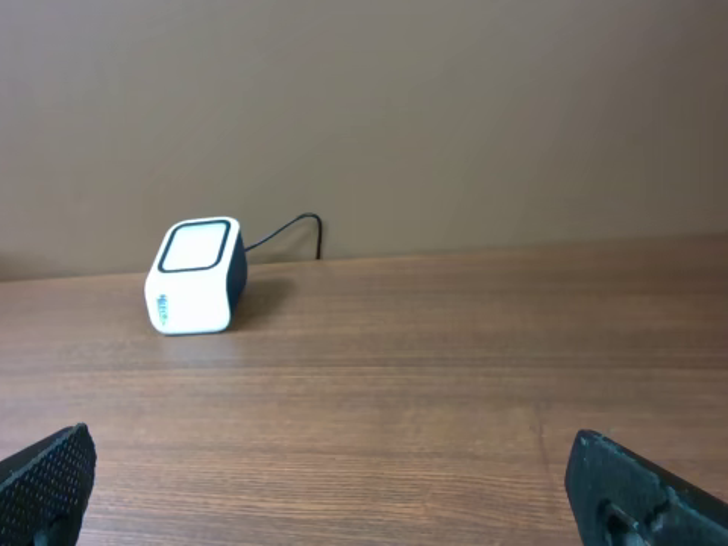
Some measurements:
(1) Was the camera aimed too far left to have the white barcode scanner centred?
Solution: no
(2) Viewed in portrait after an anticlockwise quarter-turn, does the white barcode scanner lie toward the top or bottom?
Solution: bottom
